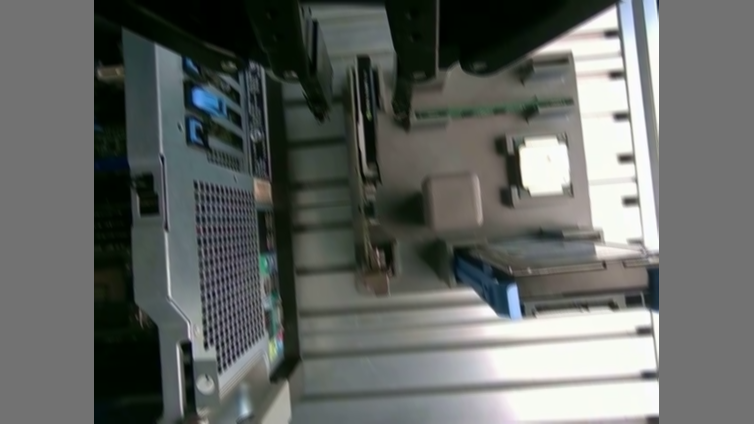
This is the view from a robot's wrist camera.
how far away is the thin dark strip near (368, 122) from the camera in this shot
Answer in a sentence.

The camera depth at the thin dark strip near (368, 122) is 24.9 cm.

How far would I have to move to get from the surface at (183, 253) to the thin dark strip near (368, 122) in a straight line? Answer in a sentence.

The straight-line distance between the surface at (183, 253) and the thin dark strip near (368, 122) is 14.5 cm.

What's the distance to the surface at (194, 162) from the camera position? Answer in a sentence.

The z-distance from the camera to the surface at (194, 162) is 19.1 cm.

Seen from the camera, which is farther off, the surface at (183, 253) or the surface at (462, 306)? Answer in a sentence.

Ranking the surface at (183, 253) and the surface at (462, 306) by depth, the farther comes out as the surface at (462, 306).

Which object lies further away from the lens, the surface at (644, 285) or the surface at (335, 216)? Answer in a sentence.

Of the two, the surface at (644, 285) and the surface at (335, 216), the farther is the surface at (335, 216).

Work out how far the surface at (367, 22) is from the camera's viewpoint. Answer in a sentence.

The surface at (367, 22) lies at roughly 33.2 cm from the camera.

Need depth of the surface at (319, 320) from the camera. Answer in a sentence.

The surface at (319, 320) appears at a camera distance of 32.5 cm.

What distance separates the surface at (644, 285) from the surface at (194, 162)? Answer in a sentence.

The surface at (644, 285) and the surface at (194, 162) sit about 24.0 cm from each other.

